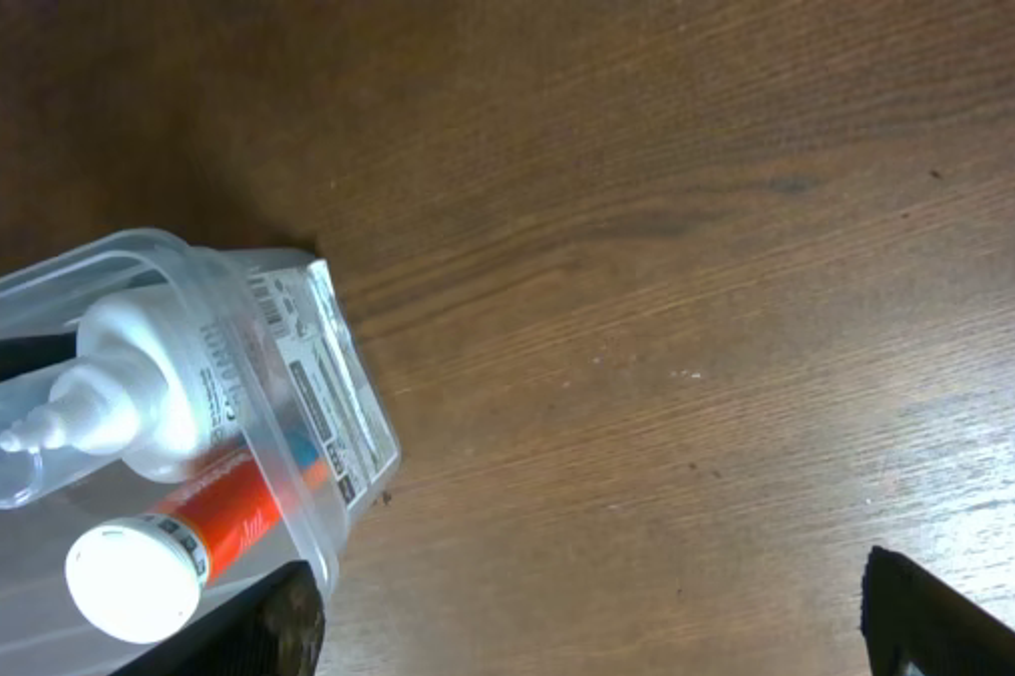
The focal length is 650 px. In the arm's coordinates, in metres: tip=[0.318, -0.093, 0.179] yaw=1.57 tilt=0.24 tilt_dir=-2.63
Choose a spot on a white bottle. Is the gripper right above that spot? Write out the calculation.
White bottle: at (141, 404)
Where the gripper would land: (620, 343)
Gap right in the image ≈ -0.134 m
Gap up in the image ≈ 0.000 m
Image right, in the arm's axes = (cos(yaw), sin(yaw)) = (cos(1.57), sin(1.57)) = (0.001, 1.000)
Image up, in the arm's axes = (-sin(yaw), cos(yaw)) = (-1.000, 0.001)
Move = gap right × image right + gap up × image up = -0.134 × (0.001, 1.000) + 0.000 × (-1.000, 0.001) = (0.000, -0.134) m
Target = tip + move = (0.318, -0.093) + (0.000, -0.134) = (0.318, -0.227) m
Distance to move = √(0.000² + (-0.134)²) = 0.134 m
Lined up (within 0.02 m)? 0.134 ≥ 0.02, so no
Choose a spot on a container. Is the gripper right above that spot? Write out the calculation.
Container: at (21, 650)
Where the gripper would land: (620, 343)
Gap right in the image ≈ -0.334 m
Gap up in the image ≈ -0.190 m
Image right, in the arm's axes = (cos(yaw), sin(yaw)) = (cos(1.57), sin(1.57)) = (0.001, 1.000)
Image up, in the arm's axes = (-sin(yaw), cos(yaw)) = (-1.000, 0.001)
Move = gap right × image right + gap up × image up = -0.334 × (0.001, 1.000) + (-0.190) × (-1.000, 0.001) = (0.190, -0.334) m
Target = tip + move = (0.318, -0.093) + (0.190, -0.334) = (0.508, -0.427) m
Distance to move = √(0.190² + (-0.334)²) = 0.384 m
Lined up (within 0.02 m)? 0.384 ≥ 0.02, so no
